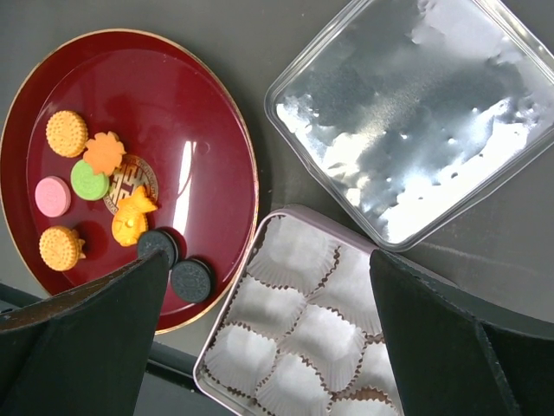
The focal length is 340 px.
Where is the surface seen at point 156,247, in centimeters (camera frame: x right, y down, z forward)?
(-12.1, 3.7, 33.9)

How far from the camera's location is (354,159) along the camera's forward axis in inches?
11.64

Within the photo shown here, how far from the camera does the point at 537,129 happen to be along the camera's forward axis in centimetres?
25.7

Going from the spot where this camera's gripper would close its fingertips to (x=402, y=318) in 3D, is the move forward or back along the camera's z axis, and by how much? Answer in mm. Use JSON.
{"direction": "back", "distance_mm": 36}

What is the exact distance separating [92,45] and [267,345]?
34.2 cm

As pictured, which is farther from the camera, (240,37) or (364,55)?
(240,37)

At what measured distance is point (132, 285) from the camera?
11.0 cm

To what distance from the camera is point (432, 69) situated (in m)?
0.272

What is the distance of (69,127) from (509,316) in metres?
0.402

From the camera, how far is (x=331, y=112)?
0.296 metres

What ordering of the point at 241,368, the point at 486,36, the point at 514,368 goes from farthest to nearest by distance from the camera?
1. the point at 241,368
2. the point at 486,36
3. the point at 514,368

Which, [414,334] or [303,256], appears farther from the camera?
[303,256]

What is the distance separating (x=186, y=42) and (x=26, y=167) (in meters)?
0.239

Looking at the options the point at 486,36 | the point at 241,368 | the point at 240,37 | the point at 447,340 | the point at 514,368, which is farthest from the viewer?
the point at 241,368

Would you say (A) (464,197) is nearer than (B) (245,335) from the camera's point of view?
Yes

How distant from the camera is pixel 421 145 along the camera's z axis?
11.05 inches

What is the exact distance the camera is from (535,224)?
0.878 feet

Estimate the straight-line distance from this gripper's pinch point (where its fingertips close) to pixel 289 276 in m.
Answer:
0.162

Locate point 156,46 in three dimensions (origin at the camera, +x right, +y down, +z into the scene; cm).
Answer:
(-11.5, -15.6, 32.0)

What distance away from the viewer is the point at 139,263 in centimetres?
12.2

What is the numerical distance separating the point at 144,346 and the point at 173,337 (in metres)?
0.269

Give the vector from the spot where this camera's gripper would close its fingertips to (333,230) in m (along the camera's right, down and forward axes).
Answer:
(0.049, -0.005, 0.120)

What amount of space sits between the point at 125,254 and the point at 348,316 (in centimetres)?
24.3

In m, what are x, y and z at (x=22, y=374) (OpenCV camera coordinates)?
(-0.047, 0.031, 0.062)

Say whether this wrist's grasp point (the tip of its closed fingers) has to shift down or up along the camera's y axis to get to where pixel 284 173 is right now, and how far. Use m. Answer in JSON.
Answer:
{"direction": "up", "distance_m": 0.055}

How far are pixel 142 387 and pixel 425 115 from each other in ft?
1.338

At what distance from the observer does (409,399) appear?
10.7 centimetres
